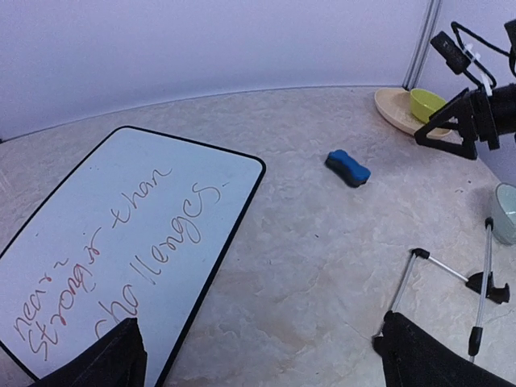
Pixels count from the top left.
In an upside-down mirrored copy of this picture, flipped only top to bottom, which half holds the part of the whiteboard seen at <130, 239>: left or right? left
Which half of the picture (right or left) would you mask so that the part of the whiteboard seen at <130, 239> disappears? left
